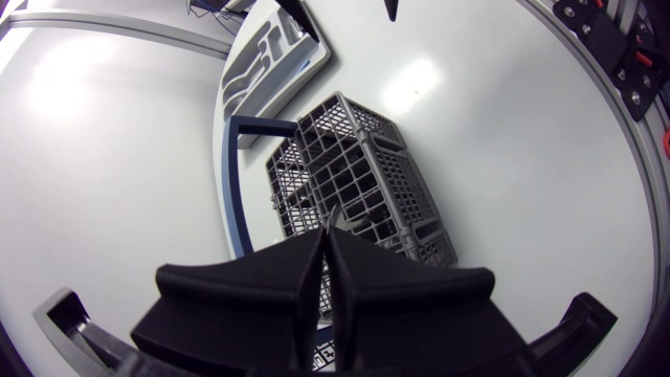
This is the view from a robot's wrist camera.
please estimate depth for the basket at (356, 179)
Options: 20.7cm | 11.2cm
20.7cm
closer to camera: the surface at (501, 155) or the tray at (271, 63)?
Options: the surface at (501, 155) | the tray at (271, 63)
the surface at (501, 155)
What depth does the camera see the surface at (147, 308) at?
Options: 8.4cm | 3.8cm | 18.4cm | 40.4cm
40.4cm
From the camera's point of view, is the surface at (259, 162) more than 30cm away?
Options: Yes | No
Yes
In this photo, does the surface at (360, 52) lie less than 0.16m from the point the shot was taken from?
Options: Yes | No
No
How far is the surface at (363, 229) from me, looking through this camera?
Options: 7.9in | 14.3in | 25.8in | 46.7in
7.9in
